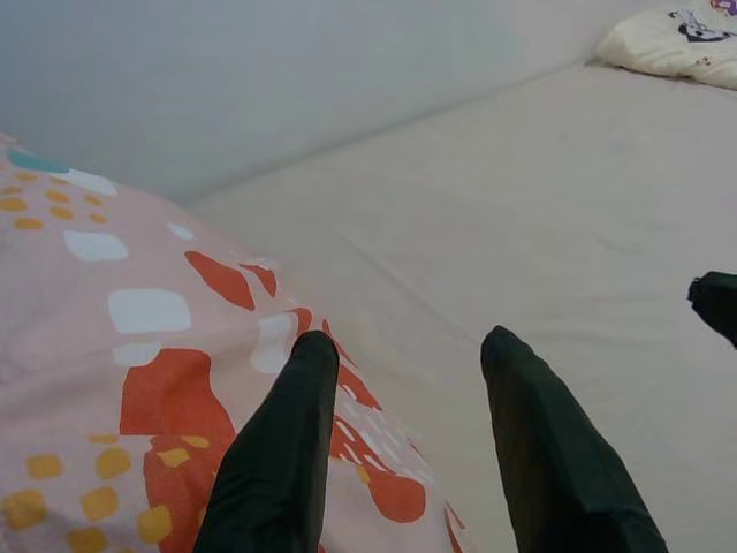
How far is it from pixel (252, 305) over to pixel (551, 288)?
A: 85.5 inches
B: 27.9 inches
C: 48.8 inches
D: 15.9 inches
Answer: D
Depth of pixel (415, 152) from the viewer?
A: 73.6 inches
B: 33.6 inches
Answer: B
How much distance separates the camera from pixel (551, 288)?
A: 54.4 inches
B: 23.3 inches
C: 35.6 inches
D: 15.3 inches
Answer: B
